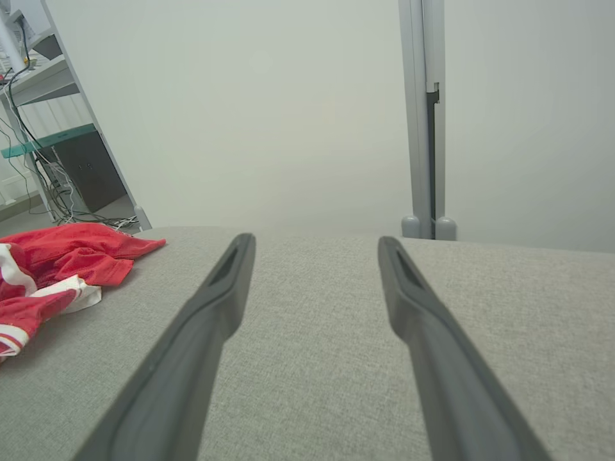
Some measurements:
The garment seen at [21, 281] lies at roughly 348 mm from the camera.
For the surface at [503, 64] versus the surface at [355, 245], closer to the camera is the surface at [355, 245].
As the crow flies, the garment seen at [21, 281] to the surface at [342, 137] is 558 mm.
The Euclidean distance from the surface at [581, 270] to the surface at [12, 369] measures 549 mm.
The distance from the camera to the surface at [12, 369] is 303 mm.
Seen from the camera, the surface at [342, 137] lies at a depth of 658 mm.
